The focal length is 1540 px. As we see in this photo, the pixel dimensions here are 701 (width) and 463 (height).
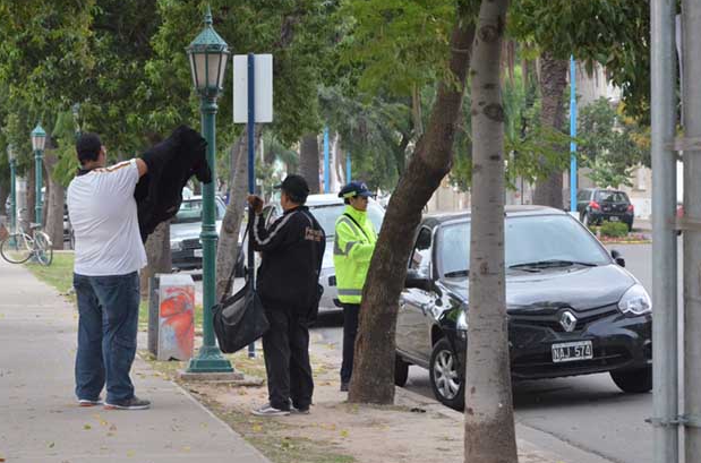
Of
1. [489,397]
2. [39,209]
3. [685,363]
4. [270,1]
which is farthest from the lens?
[39,209]

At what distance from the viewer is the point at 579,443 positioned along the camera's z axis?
1072cm

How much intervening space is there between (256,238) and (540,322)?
2.62m

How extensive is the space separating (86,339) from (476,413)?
3.45 metres

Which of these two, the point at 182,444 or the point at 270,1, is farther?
the point at 270,1

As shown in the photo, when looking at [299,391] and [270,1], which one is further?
[270,1]

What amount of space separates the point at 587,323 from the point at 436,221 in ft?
7.41

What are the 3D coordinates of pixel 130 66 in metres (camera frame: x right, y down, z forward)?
(-3.16, -2.38, 22.20)

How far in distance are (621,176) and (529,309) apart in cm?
5182

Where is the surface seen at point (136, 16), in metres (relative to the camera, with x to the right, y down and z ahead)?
(-3.12, -3.14, 22.50)

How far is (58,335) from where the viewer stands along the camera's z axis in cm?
1747

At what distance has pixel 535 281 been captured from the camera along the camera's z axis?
504 inches

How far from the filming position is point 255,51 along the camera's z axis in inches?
814

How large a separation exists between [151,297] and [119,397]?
182 inches

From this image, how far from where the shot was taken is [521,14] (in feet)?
32.8

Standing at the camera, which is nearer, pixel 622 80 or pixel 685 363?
pixel 685 363

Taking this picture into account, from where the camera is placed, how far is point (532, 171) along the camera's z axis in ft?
43.0

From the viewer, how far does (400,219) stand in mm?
11285

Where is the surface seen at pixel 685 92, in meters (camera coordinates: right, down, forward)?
(1.04, -0.43, 4.79)

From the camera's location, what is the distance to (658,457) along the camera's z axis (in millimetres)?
4905

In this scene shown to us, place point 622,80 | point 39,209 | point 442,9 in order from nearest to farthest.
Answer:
1. point 622,80
2. point 442,9
3. point 39,209

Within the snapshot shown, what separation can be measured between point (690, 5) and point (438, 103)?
6.19m

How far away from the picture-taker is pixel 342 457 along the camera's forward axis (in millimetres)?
9341
